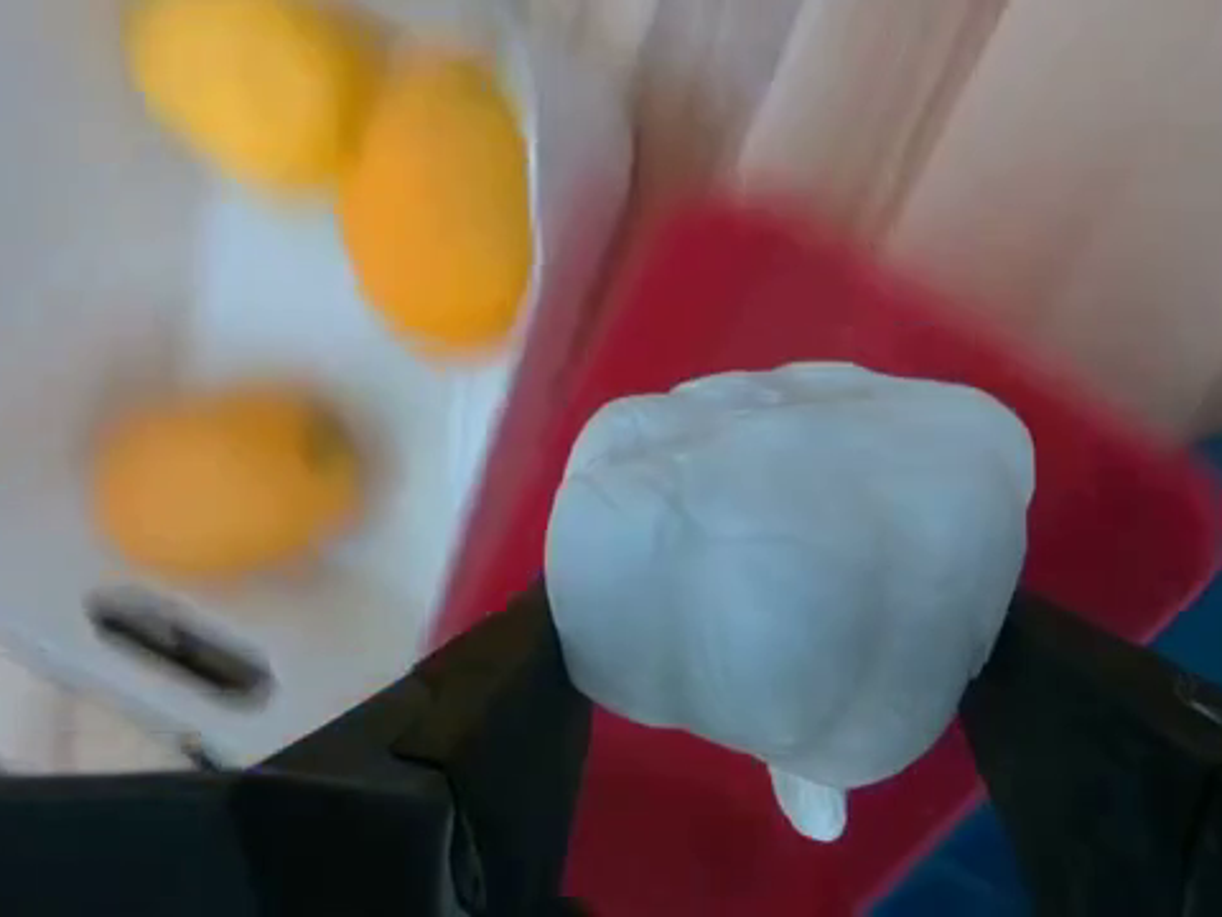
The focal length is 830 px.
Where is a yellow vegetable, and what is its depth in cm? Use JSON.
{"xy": [250, 64], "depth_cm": 18.6}
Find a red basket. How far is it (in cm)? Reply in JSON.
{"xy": [749, 296], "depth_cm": 22.3}
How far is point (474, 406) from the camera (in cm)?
25.5
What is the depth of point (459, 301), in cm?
18.8
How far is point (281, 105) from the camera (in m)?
0.189
